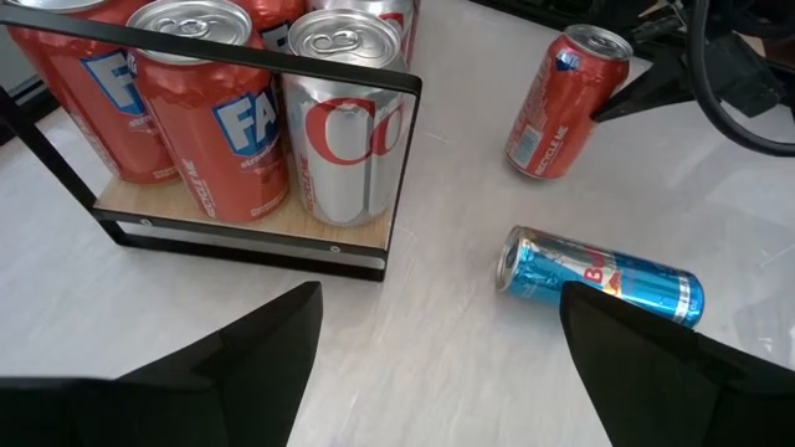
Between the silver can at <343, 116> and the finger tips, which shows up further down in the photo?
the finger tips
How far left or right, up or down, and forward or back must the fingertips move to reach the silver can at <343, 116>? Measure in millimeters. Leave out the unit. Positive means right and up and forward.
[-38, 40, 101]
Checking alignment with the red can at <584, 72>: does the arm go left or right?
right
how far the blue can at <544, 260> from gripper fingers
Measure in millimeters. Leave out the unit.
189
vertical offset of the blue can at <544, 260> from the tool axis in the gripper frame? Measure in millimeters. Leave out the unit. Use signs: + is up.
-60
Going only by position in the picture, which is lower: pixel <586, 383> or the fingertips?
pixel <586, 383>
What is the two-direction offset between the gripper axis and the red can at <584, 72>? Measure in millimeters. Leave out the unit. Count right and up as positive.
[119, 62]
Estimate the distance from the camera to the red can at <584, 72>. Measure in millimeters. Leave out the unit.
282
